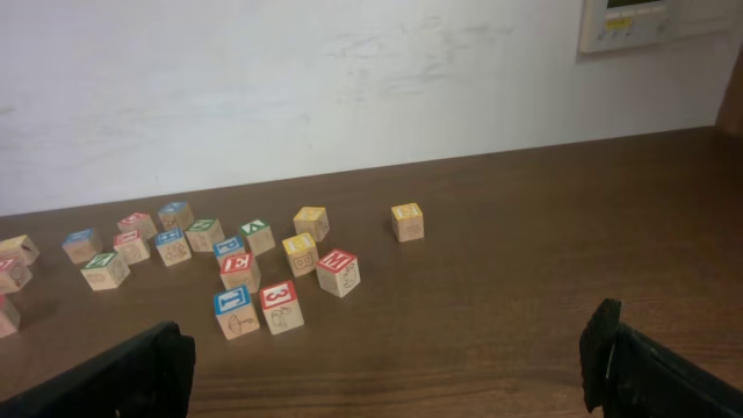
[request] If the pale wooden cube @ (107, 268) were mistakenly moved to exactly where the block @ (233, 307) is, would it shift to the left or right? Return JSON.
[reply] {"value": "right"}
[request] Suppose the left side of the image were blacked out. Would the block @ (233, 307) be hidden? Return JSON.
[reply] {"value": "yes"}
